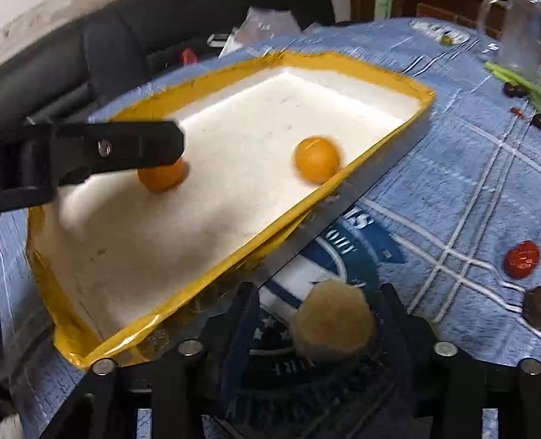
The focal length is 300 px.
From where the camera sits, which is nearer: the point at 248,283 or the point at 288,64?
the point at 248,283

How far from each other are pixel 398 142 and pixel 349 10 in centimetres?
167.3

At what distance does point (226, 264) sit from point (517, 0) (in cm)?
50.2

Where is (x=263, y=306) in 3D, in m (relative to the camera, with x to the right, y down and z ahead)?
(-0.004, 0.045, 0.151)

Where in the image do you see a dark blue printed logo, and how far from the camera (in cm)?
(344,238), 17.2 cm

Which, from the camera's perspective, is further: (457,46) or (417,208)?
(457,46)

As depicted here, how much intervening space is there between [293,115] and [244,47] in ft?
0.668

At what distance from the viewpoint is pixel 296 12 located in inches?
40.59

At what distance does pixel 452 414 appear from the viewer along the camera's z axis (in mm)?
46

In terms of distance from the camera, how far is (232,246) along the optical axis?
0.174 m

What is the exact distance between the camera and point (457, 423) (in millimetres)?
44

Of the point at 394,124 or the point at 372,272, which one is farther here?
the point at 394,124

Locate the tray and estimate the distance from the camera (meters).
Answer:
[240, 253], 0.115 meters

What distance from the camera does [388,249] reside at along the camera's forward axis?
0.538ft

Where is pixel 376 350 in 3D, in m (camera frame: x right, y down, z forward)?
(0.049, 0.063, 0.128)

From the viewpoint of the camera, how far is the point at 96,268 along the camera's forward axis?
17.1 cm

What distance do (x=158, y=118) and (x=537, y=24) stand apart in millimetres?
507

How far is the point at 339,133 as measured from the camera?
240mm

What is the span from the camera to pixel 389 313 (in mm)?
92
